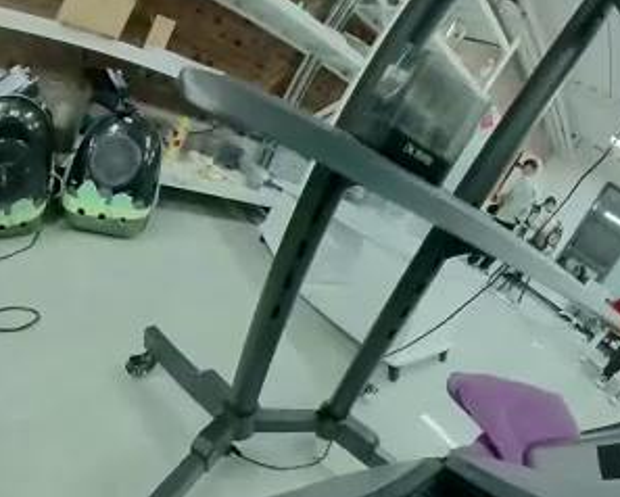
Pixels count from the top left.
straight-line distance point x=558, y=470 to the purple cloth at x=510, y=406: 5.2 centimeters.
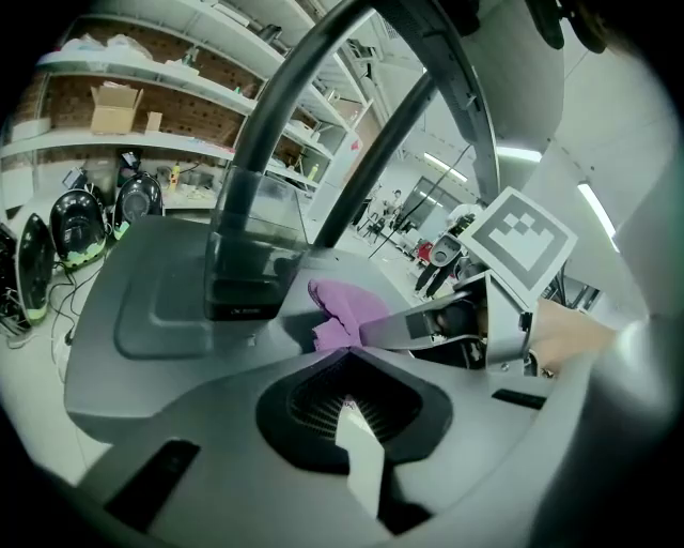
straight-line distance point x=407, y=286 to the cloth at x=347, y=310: 265.9 centimeters.
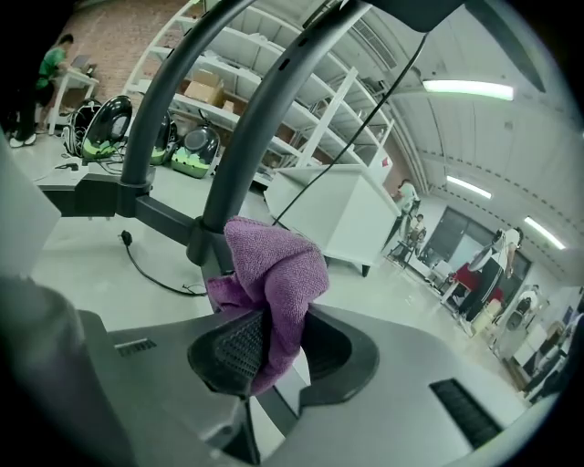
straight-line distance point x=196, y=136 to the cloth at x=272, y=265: 120.6 centimeters.
